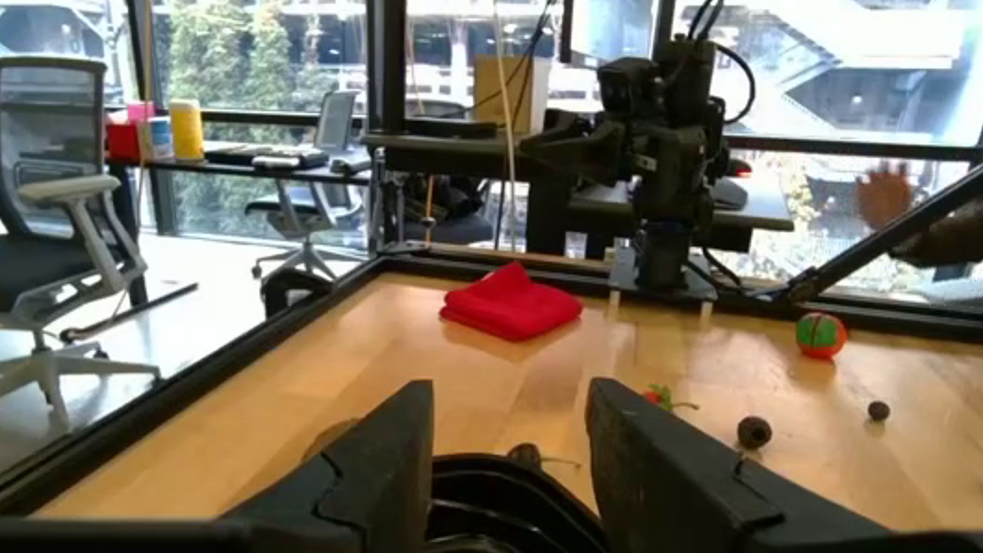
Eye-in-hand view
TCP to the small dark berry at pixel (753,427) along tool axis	29.0 cm
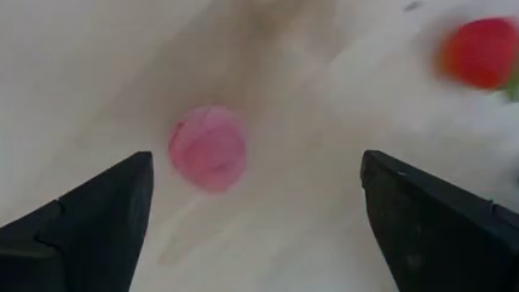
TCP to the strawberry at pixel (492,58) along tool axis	3.9 cm
